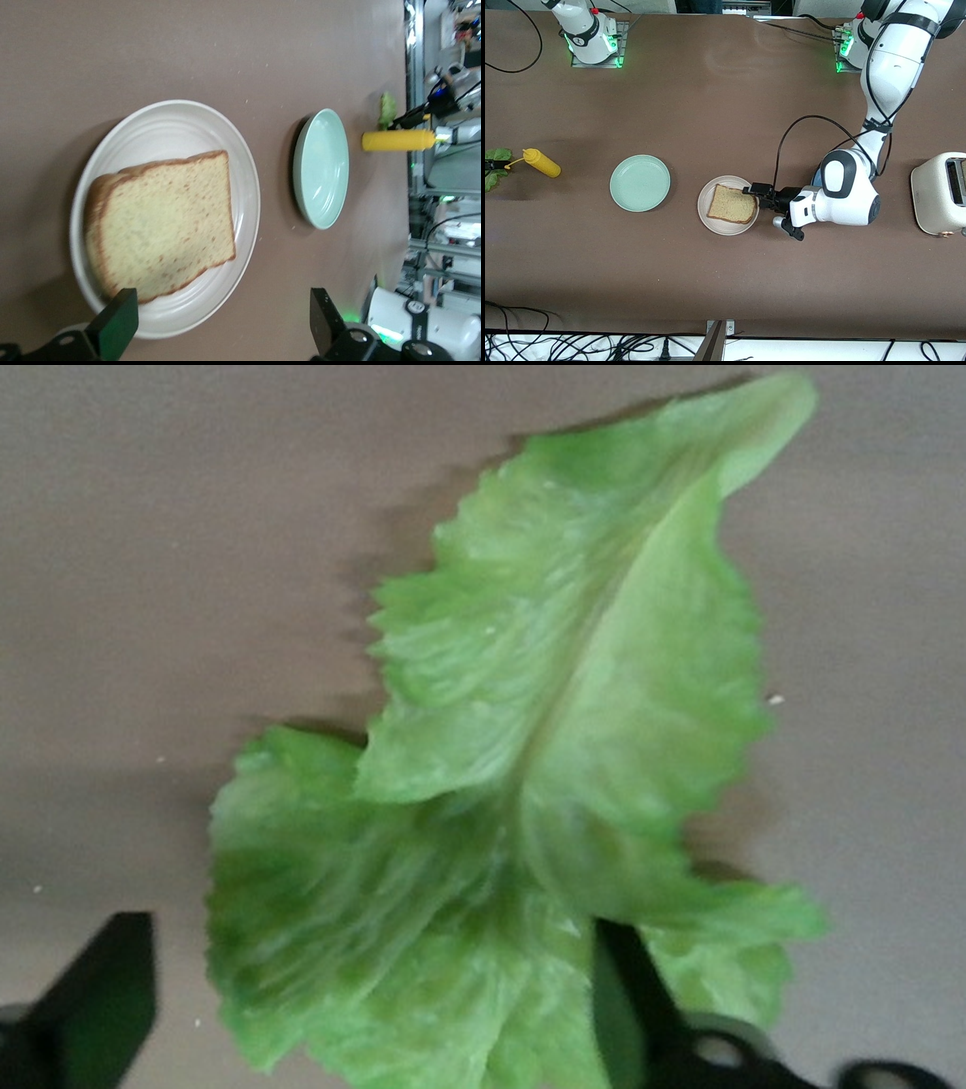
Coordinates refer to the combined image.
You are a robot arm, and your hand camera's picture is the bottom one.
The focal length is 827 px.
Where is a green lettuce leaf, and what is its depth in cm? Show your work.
Position in the image: (535, 790)
Opposite edges: (238, 760), (748, 752)
Size in pixels = √((748 - 238)² + (760 - 752)²) = 510 px
Real size ≈ 8.9 cm
Depth = focal length · real size / size in pixels = 827 · 8.9 / 510 = 14.4 cm
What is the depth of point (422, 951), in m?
0.17
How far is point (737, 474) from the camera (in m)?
0.12
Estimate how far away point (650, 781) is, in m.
0.13
